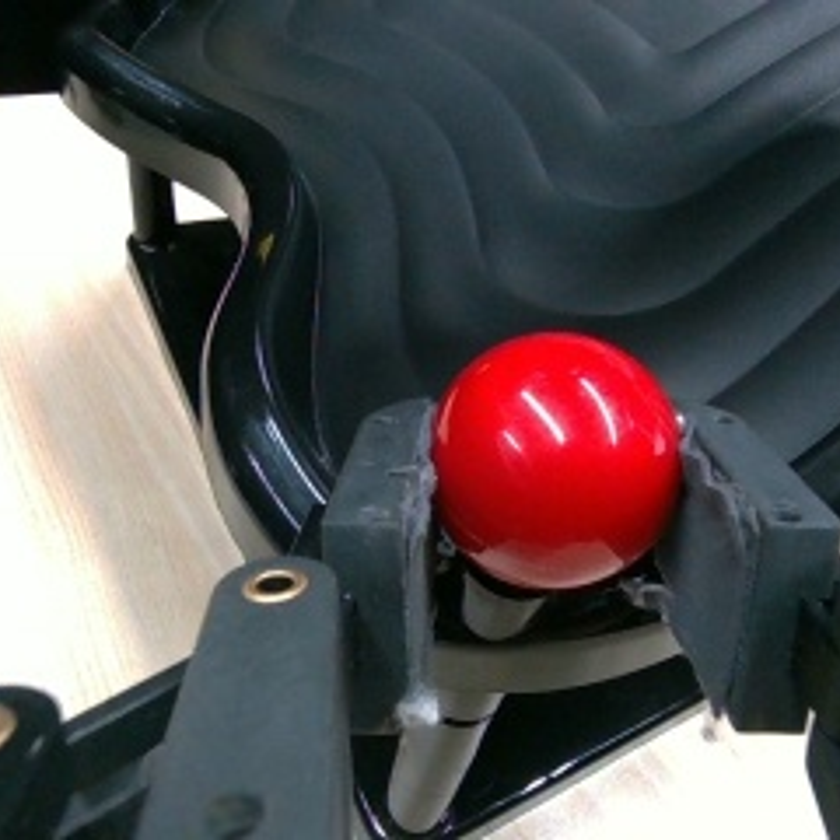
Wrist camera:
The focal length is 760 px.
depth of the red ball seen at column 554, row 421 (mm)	85
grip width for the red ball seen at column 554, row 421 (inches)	1.1
